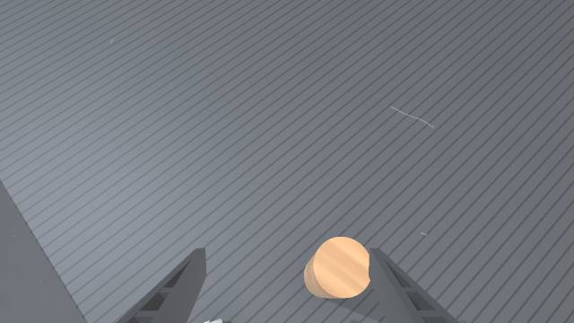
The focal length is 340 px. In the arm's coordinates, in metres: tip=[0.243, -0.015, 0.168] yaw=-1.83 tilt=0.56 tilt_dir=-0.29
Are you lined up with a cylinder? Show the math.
Cylinder: at (338, 269)
Going straight down, the gripper lands at: (284, 278)
Offset right in the picture ≈ 0.024 m
Offset up in the picture ≈ 0.000 m
Picture right, in the arm's axes = (cos(yaw), sin(yaw)) = (cos(-1.83), sin(-1.83)) = (-0.256, -0.967)
Picture up, in the arm's axes = (-sin(yaw), cos(yaw)) = (0.967, -0.256)
Move = offset right × picture right + offset up × picture up = 0.024 × (-0.256, -0.967) + 0.000 × (0.967, -0.256) = (-0.006, -0.023) m
New position = tip + move = (0.243, -0.015) + (-0.006, -0.023) = (0.237, -0.038) m
Distance to move = √((-0.006)² + (-0.023)²) = 0.024 m
Lined up (within 0.02 m)? 0.024 ≥ 0.02, so no
